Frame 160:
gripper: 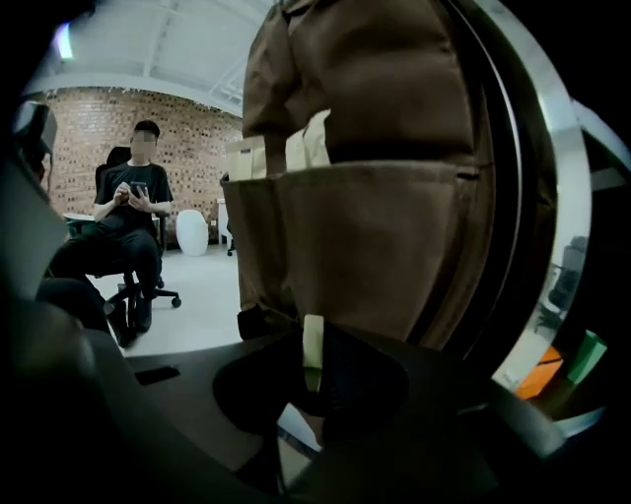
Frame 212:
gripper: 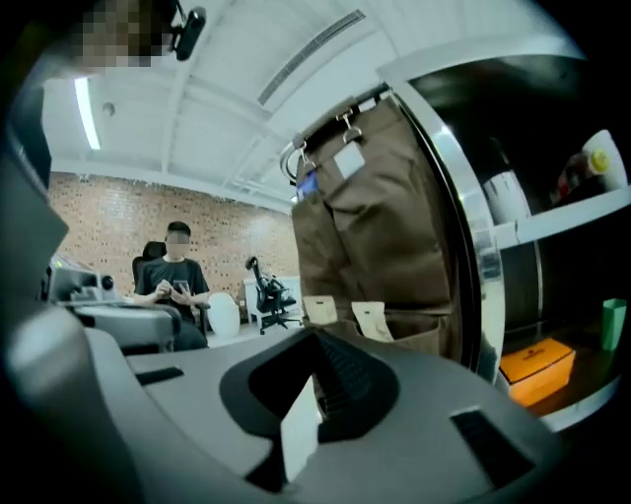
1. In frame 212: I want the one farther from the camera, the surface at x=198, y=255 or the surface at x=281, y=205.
the surface at x=281, y=205
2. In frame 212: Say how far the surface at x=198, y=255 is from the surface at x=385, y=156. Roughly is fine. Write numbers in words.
three hundred eleven centimetres
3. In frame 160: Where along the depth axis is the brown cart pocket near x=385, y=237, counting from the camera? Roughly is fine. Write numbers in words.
seven centimetres
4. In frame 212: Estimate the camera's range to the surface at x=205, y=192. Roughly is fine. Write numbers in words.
two hundred fifty-two centimetres
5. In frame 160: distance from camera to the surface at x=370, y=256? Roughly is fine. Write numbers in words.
seven centimetres
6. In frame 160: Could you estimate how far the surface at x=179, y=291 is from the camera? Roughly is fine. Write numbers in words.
one hundred centimetres
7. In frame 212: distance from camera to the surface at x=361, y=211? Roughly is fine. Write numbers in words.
fifteen centimetres
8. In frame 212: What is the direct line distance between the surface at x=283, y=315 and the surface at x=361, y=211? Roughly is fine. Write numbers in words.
two hundred sixty-four centimetres
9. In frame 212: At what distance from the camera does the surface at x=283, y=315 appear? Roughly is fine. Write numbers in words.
two hundred forty-four centimetres
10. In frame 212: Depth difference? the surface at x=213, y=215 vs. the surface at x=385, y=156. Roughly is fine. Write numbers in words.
two hundred fifty-three centimetres
